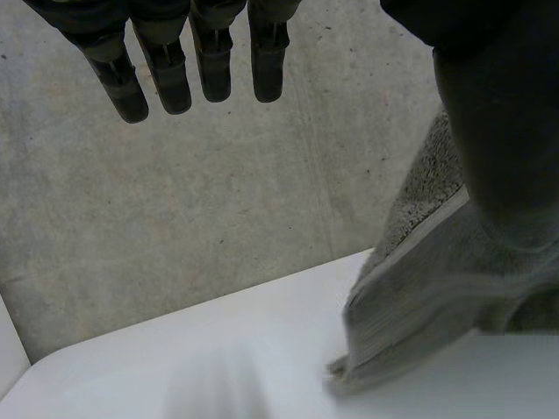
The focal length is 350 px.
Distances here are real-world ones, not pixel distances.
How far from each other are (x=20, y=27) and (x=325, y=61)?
1.597 feet

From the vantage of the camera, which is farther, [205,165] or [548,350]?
[205,165]

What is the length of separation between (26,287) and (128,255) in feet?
0.549

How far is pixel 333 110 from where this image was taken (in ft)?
2.118

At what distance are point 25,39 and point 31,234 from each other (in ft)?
0.995

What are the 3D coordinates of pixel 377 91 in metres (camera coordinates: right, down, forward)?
(0.189, -0.227, 0.661)

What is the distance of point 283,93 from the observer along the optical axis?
621 mm

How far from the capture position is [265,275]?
0.656 metres

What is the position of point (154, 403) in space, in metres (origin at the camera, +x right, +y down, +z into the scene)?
(-0.137, 0.213, 0.372)

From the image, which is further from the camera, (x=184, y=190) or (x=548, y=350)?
(x=184, y=190)

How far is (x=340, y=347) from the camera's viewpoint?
1.279ft

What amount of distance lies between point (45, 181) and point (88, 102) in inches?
5.68

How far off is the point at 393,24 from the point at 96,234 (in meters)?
0.662

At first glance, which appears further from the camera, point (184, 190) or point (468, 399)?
point (184, 190)

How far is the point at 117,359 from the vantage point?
494 mm

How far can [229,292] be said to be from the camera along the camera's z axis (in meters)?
0.644

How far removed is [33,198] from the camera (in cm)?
55.3

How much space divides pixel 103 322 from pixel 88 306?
0.128 ft

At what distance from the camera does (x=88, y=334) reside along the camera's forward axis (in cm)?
59.6

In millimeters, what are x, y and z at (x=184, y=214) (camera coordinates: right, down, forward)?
(-167, 9, 609)

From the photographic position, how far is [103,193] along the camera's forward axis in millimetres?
575
